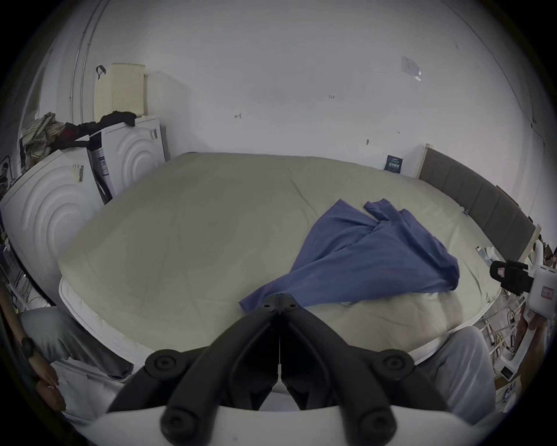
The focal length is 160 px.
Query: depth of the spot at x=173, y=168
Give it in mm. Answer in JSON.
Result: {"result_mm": 756}
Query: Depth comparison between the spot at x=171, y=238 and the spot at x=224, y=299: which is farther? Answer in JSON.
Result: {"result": "spot at x=171, y=238"}
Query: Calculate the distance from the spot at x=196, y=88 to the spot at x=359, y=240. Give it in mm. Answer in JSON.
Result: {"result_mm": 1371}
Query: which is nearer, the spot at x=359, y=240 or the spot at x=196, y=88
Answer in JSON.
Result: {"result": "spot at x=359, y=240"}
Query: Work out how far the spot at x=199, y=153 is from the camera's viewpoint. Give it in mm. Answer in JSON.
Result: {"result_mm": 1020}
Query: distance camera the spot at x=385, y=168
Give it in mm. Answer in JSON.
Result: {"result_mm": 1163}
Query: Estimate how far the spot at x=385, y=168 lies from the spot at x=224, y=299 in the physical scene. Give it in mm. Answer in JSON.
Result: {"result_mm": 1484}
